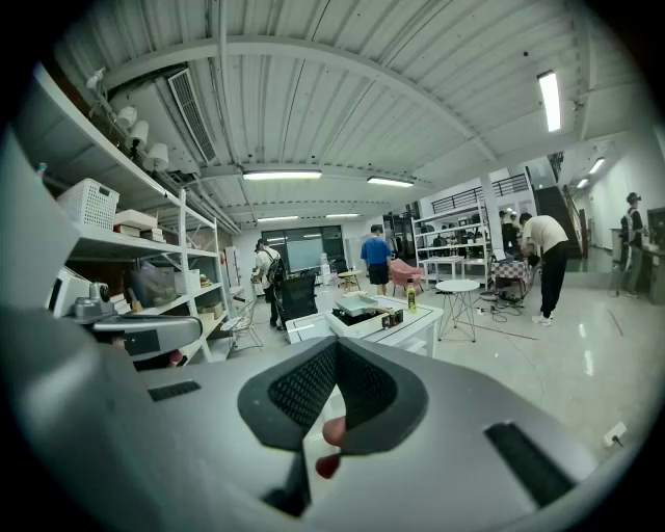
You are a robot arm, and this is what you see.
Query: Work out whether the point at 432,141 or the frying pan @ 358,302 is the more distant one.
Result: The point at 432,141.
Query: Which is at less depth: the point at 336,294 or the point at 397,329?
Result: The point at 397,329.
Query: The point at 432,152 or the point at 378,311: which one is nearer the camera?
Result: The point at 378,311.
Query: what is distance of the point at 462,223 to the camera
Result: 310 centimeters.
